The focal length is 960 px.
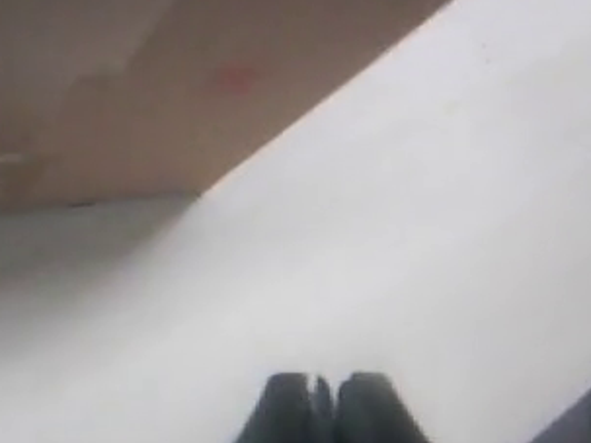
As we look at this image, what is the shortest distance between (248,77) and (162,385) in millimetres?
129

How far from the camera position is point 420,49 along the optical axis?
0.405 m

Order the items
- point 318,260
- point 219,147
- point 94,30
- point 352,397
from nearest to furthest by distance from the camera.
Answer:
point 352,397, point 94,30, point 219,147, point 318,260

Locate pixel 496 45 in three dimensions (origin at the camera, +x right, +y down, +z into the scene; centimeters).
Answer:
(8.9, -7.8, 42.5)

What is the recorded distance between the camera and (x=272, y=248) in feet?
1.143

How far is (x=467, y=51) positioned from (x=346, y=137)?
0.079 m

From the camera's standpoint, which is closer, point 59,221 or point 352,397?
point 352,397

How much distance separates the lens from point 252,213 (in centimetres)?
34.9

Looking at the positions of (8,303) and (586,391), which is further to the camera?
(586,391)

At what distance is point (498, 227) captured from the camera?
397mm

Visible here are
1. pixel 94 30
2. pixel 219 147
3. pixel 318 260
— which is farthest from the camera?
pixel 318 260

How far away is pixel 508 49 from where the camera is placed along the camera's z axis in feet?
1.404

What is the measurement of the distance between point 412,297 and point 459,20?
13.1cm

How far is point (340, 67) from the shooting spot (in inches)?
9.33

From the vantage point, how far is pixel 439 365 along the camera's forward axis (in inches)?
14.42

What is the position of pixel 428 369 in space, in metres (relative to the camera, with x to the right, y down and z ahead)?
(0.051, 0.057, 0.364)

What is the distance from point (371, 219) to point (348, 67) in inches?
5.44

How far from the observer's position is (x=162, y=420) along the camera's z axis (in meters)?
0.314

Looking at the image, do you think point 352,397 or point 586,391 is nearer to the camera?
point 352,397

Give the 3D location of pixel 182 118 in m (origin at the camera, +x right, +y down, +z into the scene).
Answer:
(-0.029, -0.026, 0.248)

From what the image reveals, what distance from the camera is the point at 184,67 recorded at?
0.211 metres

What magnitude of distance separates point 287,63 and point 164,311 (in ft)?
0.421
